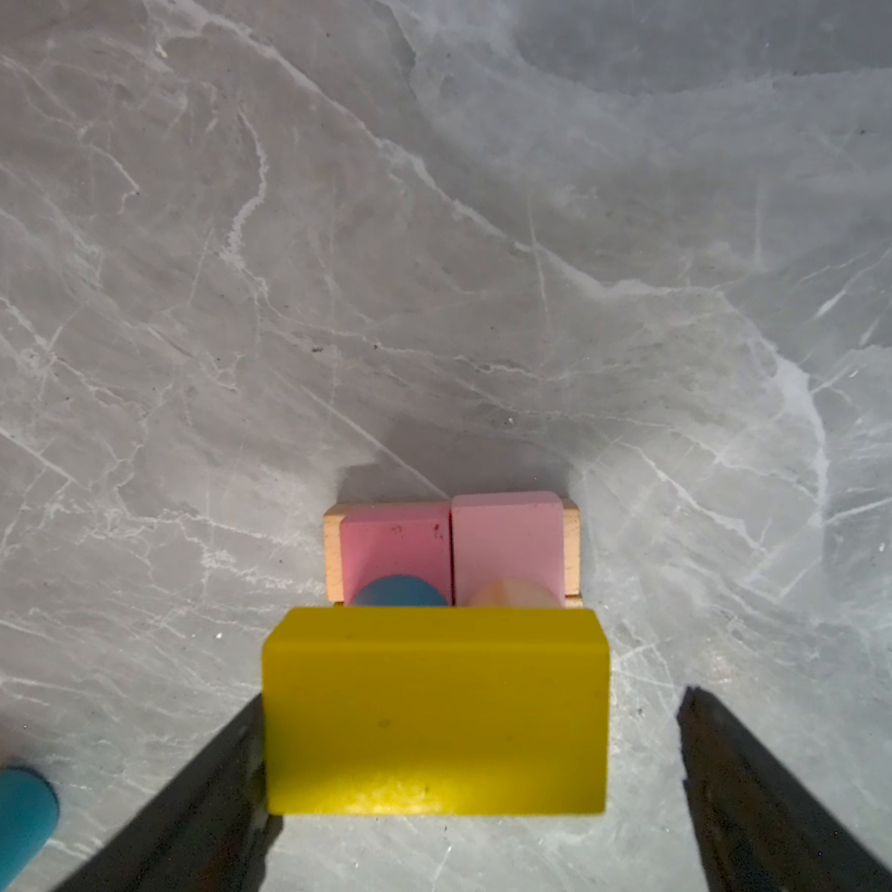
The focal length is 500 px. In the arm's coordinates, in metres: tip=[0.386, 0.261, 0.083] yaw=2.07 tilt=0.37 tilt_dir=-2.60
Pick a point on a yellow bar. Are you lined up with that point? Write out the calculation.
Yellow bar: at (434, 718)
Spot straight below the gripper: (477, 717)
Error right in the image ≈ -0.007 m
Error up in the image ≈ 0.006 m
Image right, in the arm's axes = (cos(yaw), sin(yaw)) = (cos(2.07), sin(2.07)) = (-0.479, 0.878)
Image up, in the arm's axes = (-sin(yaw), cos(yaw)) = (-0.878, -0.479)
Move = error right · image right + error up · image up = -0.007 · (-0.479, 0.878) + 0.006 · (-0.878, -0.479) = (-0.002, -0.009) m
Target = tip + move = (0.386, 0.261) + (-0.002, -0.009) = (0.384, 0.252) m
Length of the move = √((-0.002)² + (-0.009)²) = 0.009 m
Lined up (within 0.02 m)? 0.009 < 0.02, so yes
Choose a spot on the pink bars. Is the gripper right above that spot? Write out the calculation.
Pink bars: at (507, 532)
Spot straight below the gripper: (477, 717)
Error right in the image ≈ 0.007 m
Error up in the image ≈ 0.023 m
Image right, in the arm's axes = (cos(yaw), sin(yaw)) = (cos(2.07), sin(2.07)) = (-0.479, 0.878)
Image up, in the arm's axes = (-sin(yaw), cos(yaw)) = (-0.878, -0.479)
Move = error right · image right + error up · image up = 0.007 · (-0.479, 0.878) + 0.023 · (-0.878, -0.479) = (-0.024, -0.005) m
Target = tip + move = (0.386, 0.261) + (-0.024, -0.005) = (0.362, 0.256) m
Length of the move = √((-0.024)² + (-0.005)²) = 0.025 m
Lined up (within 0.02 m)? 0.025 ≥ 0.02, so no
